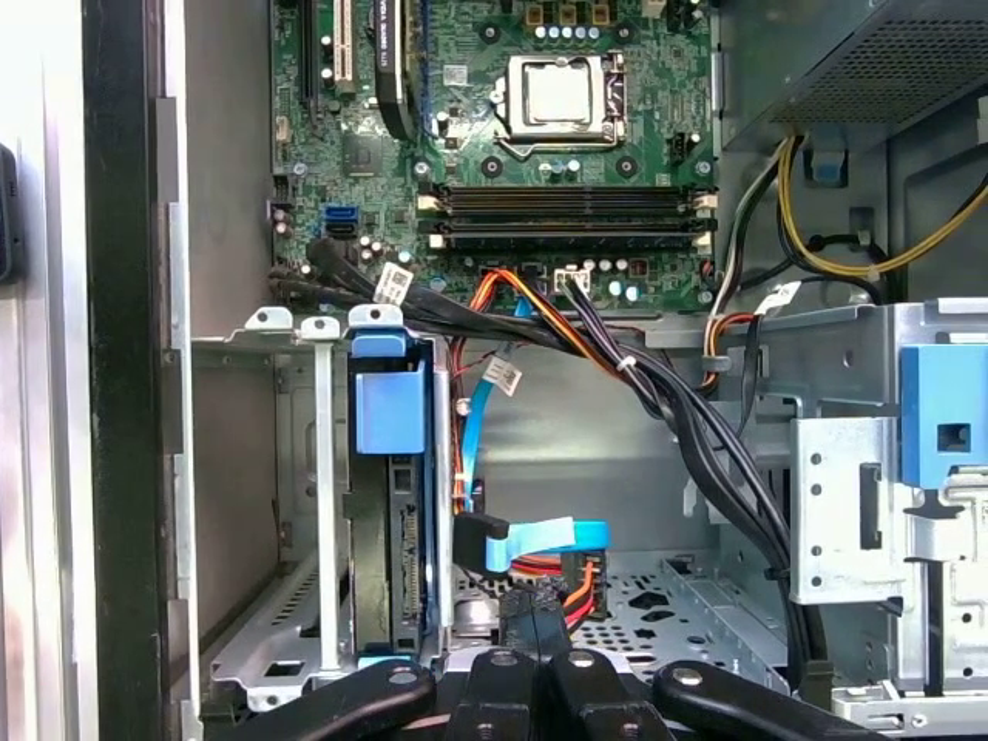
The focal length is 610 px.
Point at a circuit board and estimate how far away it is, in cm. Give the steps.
Location: (337, 158)
Edge pixels: (274, 156), (712, 156)
Apparent span = 712 − 274 = 438 px
Actual span ≈ 24.4 cm
Depth = focal length × actual span / apparent span = 610 × 24.4 / 438 = 34.0 cm
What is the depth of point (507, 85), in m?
0.34
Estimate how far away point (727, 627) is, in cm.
25.5
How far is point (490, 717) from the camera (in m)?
0.09
